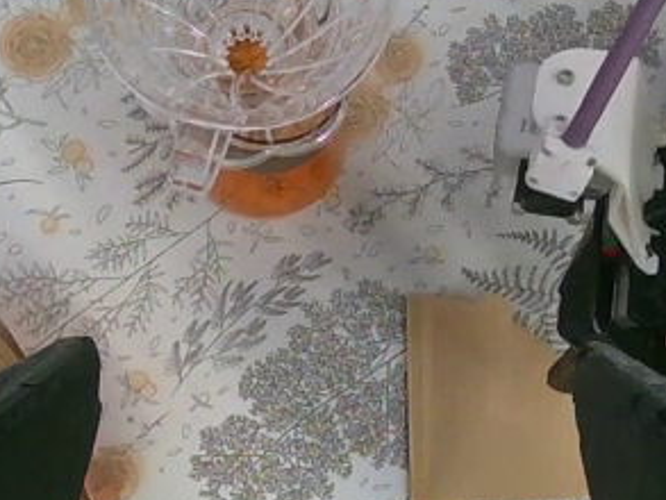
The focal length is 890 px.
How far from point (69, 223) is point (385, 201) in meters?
0.175

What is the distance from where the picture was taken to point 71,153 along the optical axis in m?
0.491

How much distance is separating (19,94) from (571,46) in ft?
1.048

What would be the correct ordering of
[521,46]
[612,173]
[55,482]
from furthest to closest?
[521,46] → [612,173] → [55,482]

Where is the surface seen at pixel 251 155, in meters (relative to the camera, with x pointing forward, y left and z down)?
(0.374, 0.034, -0.040)

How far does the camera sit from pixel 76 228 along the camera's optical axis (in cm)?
48.6

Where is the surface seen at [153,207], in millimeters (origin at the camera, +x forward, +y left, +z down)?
(490, 99, -23)

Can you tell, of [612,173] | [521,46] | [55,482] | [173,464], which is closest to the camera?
[55,482]

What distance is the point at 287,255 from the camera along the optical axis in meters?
0.493

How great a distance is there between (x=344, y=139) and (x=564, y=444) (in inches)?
8.27

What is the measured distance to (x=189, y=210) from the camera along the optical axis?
492mm

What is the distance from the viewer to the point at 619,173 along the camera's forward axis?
298mm

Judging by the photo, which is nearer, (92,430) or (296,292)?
(92,430)

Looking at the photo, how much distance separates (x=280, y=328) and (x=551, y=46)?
0.230 m

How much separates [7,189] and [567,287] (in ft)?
1.022

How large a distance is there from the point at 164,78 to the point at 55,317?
20.8 centimetres

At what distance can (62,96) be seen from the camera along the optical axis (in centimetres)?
49.5

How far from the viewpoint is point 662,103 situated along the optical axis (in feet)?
1.716

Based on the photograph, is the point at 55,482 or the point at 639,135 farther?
the point at 639,135

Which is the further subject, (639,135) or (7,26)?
(7,26)

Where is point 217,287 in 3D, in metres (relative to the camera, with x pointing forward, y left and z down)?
(0.487, 0.063, 0.020)

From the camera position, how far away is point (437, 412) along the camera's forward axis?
486mm

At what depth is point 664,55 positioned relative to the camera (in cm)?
52.7
